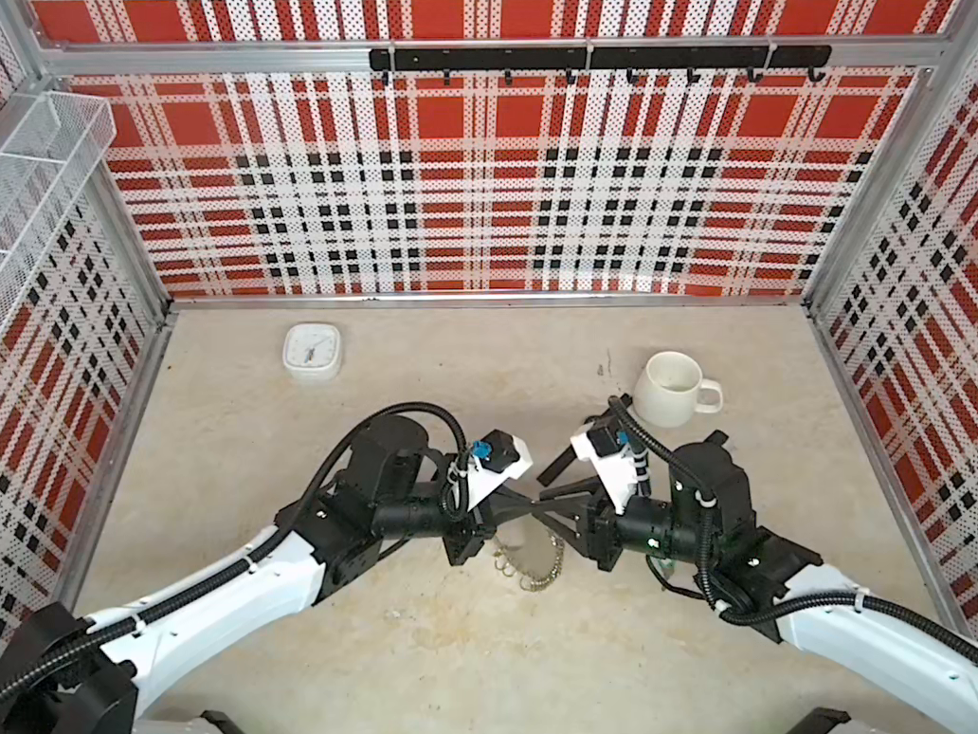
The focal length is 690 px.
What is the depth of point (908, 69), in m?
0.956
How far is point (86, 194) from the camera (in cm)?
106.9
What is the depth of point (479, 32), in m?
0.919
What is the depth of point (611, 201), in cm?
115.9
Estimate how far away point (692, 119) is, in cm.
103.0
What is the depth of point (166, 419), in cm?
109.7
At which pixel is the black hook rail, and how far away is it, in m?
(572, 61), 0.922 m
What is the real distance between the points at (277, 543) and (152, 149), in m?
0.750
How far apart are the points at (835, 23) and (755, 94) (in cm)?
12.4
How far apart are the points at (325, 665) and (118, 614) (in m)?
0.436
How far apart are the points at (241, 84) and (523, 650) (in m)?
0.849
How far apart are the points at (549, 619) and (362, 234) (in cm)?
70.0
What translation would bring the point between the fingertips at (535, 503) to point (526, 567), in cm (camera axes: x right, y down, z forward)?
0.2, 10.9, 12.8
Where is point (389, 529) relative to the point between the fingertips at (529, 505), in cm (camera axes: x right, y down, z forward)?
-14.4, 0.3, -9.7
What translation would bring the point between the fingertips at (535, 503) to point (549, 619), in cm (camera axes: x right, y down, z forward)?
2.8, 16.8, 10.2
